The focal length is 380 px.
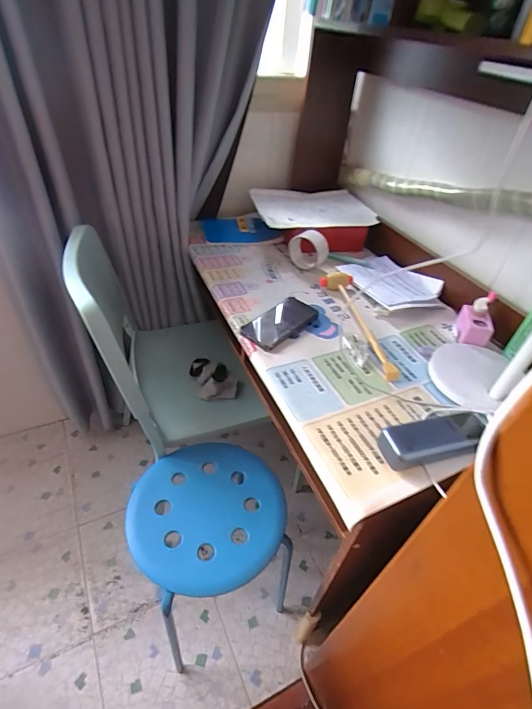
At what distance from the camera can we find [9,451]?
1393 mm

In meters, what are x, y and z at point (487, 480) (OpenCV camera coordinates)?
(0.172, 0.098, 0.296)

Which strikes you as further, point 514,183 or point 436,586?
point 514,183

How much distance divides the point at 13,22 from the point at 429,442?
97.5 cm

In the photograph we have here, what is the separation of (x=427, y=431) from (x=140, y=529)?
0.557 metres

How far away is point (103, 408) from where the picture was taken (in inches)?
55.14

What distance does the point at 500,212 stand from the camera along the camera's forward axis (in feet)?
2.525

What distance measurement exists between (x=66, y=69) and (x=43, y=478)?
1.191m

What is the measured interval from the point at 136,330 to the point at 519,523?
106.3 cm

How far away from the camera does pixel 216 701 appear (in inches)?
35.04

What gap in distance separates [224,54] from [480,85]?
21.39 inches

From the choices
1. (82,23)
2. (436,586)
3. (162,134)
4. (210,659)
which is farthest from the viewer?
(210,659)

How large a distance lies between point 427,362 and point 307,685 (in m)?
0.851

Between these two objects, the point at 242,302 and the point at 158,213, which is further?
the point at 158,213

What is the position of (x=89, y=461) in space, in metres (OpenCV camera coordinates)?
(-0.634, 0.385, 1.376)

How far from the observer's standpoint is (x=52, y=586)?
41.27 inches

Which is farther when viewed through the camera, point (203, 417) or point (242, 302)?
point (203, 417)

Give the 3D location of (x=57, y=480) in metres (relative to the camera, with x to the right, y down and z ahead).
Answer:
(-0.716, 0.433, 1.308)

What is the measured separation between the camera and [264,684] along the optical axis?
919 millimetres

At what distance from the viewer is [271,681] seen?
924 mm

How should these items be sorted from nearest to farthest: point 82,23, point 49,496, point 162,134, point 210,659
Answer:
1. point 82,23
2. point 162,134
3. point 210,659
4. point 49,496

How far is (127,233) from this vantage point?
0.992 meters

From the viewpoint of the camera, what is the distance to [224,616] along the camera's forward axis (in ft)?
3.369
